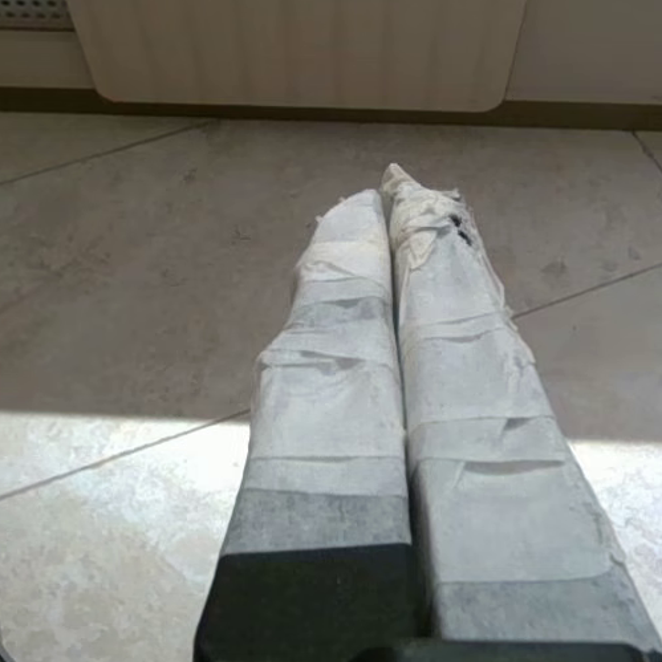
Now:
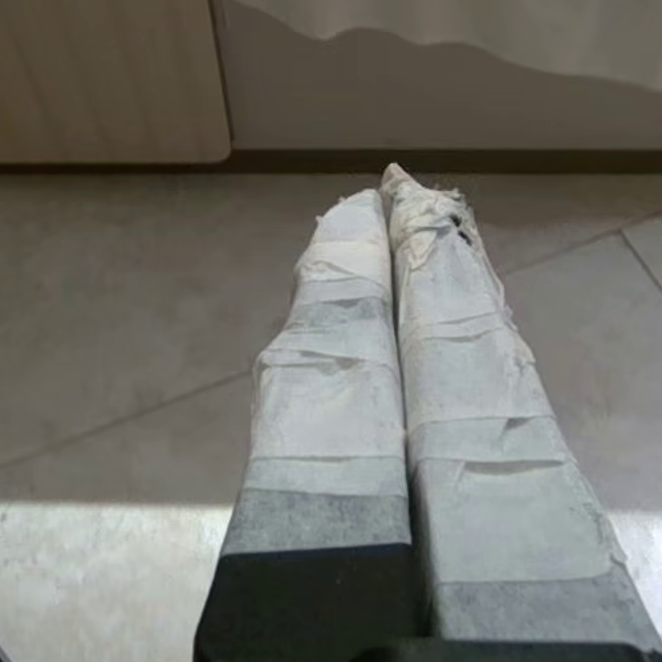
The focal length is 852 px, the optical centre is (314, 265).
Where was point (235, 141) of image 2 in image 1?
[509, 91]
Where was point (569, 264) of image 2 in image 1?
out of view
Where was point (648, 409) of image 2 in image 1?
out of view
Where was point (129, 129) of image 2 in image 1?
[410, 75]
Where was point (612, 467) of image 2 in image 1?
out of view
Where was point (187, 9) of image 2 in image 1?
out of view
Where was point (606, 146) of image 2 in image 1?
out of view
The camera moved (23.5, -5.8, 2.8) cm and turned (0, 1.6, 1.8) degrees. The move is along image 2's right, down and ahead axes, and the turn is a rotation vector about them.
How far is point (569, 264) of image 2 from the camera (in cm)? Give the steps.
In image 1: out of view, so can't triangulate
Estimated depth ≈ 79.9 cm
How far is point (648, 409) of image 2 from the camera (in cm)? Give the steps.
In image 1: out of view, so can't triangulate
Estimated depth ≈ 72.4 cm
